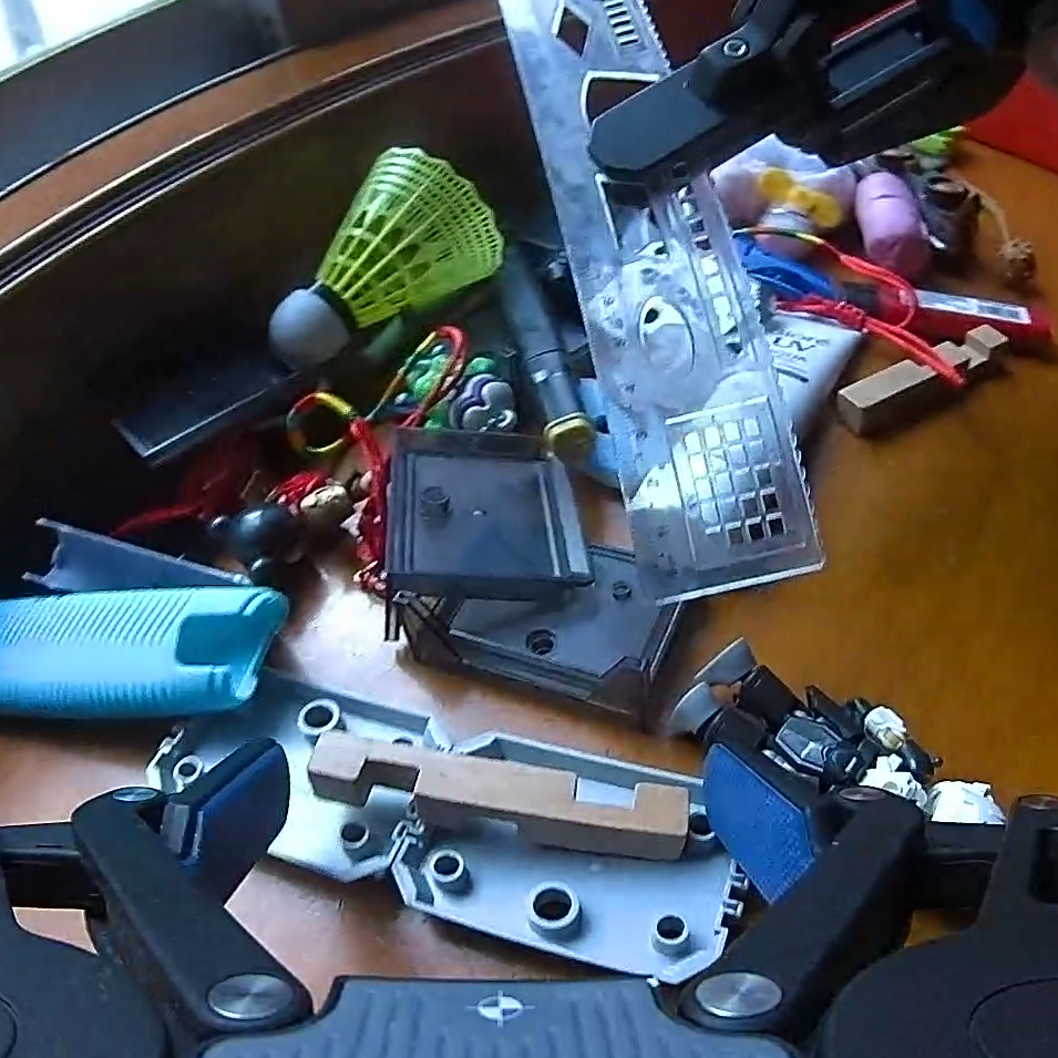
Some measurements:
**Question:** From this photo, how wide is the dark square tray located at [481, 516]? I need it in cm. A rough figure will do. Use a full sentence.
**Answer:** The dark square tray located at [481, 516] is roughly 5 cm across.

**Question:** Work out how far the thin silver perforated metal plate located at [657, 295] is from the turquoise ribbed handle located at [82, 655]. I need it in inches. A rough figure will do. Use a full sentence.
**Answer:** The thin silver perforated metal plate located at [657, 295] and the turquoise ribbed handle located at [82, 655] sit about 7 in from each other.

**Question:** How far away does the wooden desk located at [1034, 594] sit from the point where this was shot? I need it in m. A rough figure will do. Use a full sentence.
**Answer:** The distance from the camera to the wooden desk located at [1034, 594] is 0.19 m.

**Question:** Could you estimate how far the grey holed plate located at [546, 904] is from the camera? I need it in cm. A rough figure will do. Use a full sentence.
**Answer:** The estimated depth of the grey holed plate located at [546, 904] from the camera is 15 cm.

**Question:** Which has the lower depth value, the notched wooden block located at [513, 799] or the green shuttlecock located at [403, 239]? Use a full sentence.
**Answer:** Looking at the notched wooden block located at [513, 799] and the green shuttlecock located at [403, 239], the camera sits closer to the notched wooden block.

